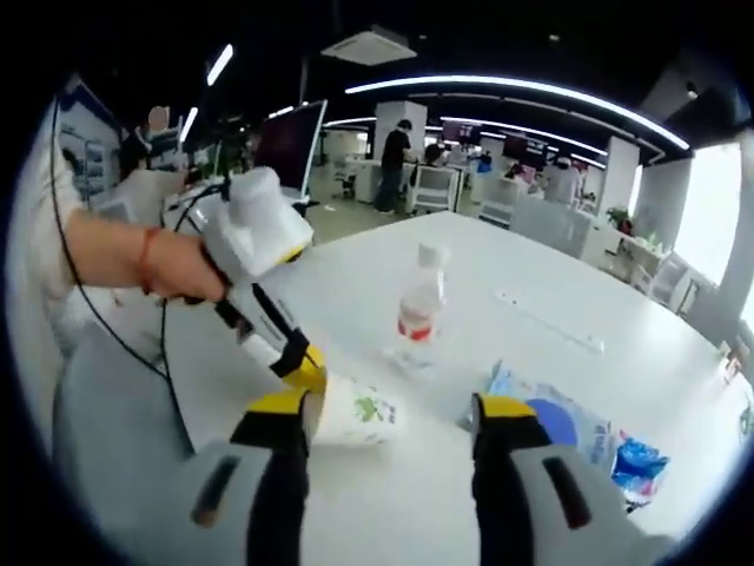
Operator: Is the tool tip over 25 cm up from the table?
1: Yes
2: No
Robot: 2
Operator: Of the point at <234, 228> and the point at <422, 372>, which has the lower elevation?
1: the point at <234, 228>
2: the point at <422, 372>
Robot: 2
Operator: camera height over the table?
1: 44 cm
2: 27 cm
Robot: 2
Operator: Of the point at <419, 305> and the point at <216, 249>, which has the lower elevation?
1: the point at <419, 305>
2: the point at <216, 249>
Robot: 1
